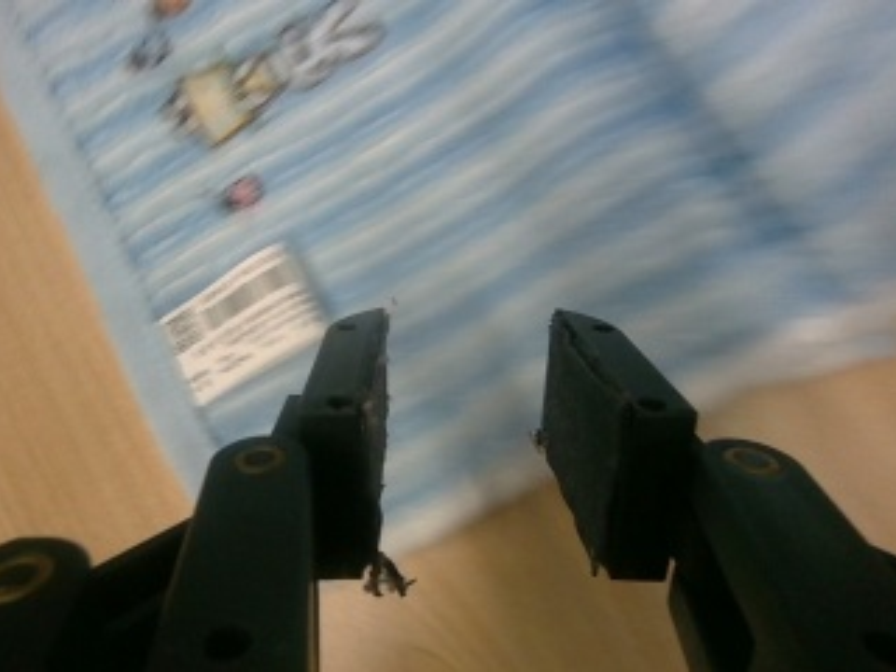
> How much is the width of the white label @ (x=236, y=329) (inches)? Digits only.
1.1
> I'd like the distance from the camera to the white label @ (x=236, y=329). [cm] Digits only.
16.1
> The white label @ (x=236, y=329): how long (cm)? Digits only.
4.0
